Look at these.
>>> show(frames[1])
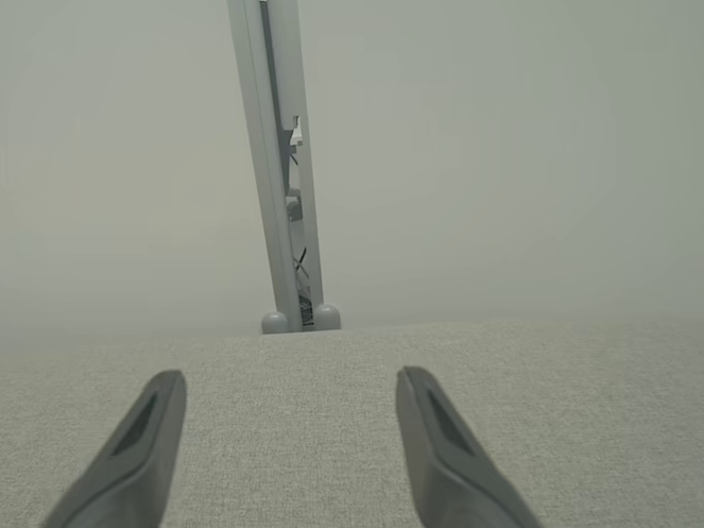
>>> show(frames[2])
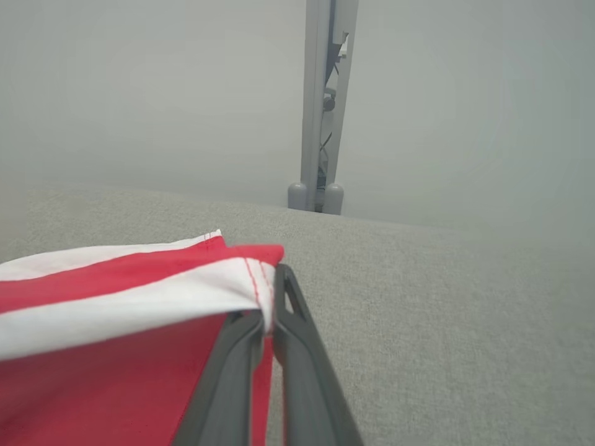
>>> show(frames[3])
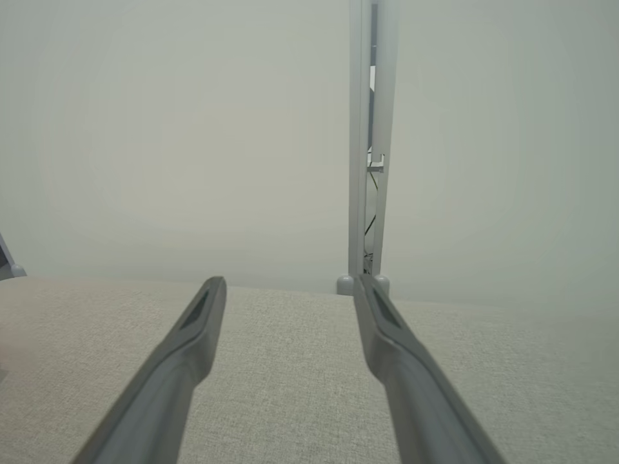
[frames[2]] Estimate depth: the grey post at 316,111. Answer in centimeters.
about 57.0 cm

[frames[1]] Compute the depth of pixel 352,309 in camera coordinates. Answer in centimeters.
about 77.1 cm

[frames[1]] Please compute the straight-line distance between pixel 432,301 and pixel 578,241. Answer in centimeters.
about 20.1 cm

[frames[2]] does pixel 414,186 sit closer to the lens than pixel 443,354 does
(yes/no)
no

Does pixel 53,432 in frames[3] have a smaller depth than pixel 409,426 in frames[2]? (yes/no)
no

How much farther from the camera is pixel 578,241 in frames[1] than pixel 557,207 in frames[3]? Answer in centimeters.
14.7 cm

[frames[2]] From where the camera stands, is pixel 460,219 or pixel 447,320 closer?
pixel 447,320

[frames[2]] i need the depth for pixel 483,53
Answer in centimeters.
about 48.2 cm

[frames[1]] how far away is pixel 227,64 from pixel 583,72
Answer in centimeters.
about 41.0 cm

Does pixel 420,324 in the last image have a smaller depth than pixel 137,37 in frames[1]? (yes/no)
yes

